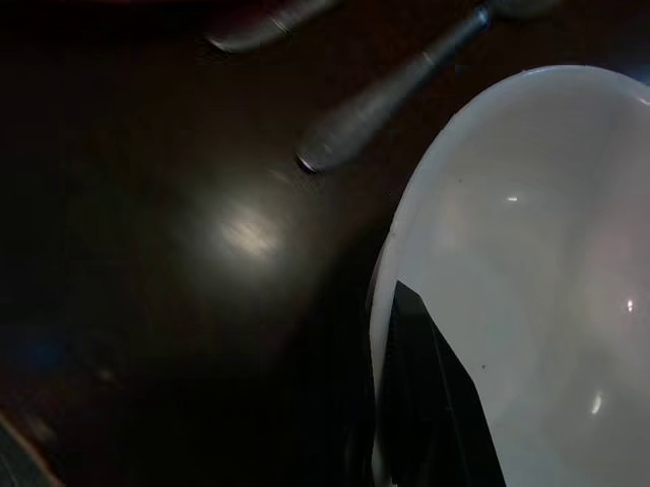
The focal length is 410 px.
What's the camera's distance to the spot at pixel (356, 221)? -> 142 mm
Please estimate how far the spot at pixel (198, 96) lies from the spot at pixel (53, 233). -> 61 mm
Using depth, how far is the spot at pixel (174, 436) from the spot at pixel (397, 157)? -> 114 mm
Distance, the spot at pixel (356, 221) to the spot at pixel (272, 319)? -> 43 mm
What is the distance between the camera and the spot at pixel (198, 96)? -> 135 mm
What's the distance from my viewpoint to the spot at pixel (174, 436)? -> 110 mm
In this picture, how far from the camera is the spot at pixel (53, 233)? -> 113 mm
